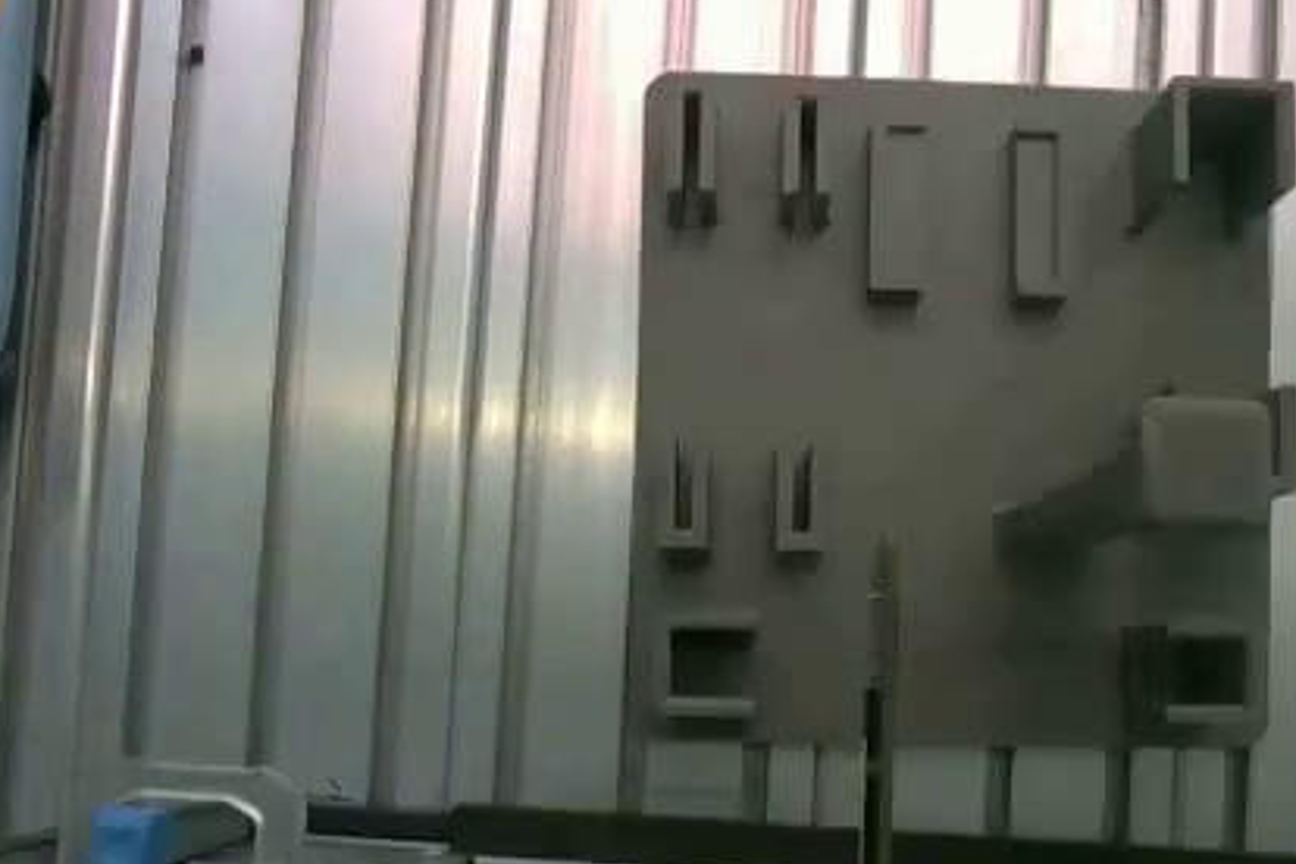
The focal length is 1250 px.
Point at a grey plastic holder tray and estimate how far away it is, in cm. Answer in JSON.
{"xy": [956, 317], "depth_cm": 40.2}
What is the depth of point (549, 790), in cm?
39.7
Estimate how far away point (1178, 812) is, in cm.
40.5
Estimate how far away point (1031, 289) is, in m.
0.39
